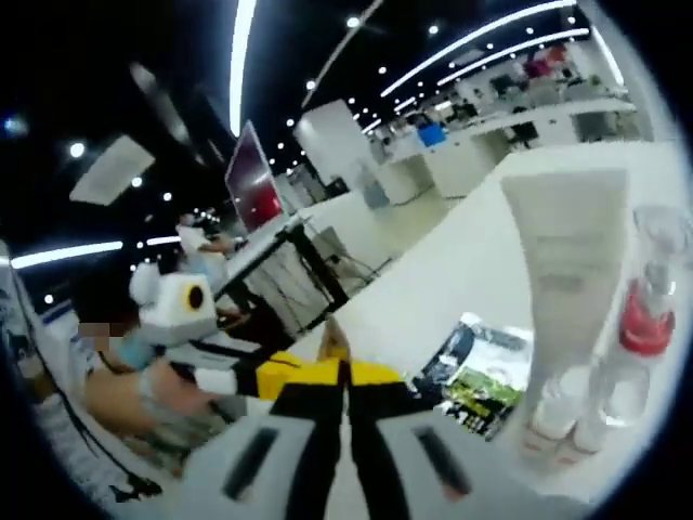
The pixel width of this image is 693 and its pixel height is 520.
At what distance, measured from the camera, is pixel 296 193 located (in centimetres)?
448.5

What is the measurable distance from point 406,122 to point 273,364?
4.754 m

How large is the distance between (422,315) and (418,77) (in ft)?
18.893

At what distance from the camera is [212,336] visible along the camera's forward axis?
0.191 meters

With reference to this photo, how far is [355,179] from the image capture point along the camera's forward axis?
3888 mm

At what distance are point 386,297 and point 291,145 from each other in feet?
16.339

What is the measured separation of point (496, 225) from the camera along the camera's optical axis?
373 millimetres

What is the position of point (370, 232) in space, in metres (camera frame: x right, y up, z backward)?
(0.226, 0.248, -2.119)

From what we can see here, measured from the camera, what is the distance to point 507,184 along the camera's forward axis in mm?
72

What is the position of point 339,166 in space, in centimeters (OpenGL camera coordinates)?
(-13.1, 163.7, -378.2)

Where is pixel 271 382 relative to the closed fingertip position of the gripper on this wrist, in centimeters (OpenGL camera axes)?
(-6.5, -3.3, -0.9)

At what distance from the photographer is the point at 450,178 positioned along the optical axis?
2.447 m

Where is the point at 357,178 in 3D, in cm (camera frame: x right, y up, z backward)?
(19.7, 144.5, -388.8)

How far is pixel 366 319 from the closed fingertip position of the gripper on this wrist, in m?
0.243

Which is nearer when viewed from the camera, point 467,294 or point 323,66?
point 467,294

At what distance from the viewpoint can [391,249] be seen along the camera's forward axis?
236.0 cm

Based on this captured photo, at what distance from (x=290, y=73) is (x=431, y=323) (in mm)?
3794

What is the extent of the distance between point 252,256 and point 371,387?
0.373 m

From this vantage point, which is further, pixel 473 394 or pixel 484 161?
pixel 484 161

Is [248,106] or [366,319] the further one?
[248,106]

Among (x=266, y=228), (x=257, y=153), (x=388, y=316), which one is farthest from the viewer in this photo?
(x=266, y=228)

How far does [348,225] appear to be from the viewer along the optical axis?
2.020 meters

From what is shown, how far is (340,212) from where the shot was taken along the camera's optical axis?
198.5 cm

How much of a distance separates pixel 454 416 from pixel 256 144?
1.765 feet

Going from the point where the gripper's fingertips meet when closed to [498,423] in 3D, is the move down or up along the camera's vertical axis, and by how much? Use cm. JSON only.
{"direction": "down", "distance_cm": 8.4}

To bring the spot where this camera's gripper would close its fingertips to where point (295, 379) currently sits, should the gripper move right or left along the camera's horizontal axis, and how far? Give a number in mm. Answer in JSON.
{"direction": "left", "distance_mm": 33}

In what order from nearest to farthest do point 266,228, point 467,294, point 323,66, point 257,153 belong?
point 467,294 → point 257,153 → point 266,228 → point 323,66
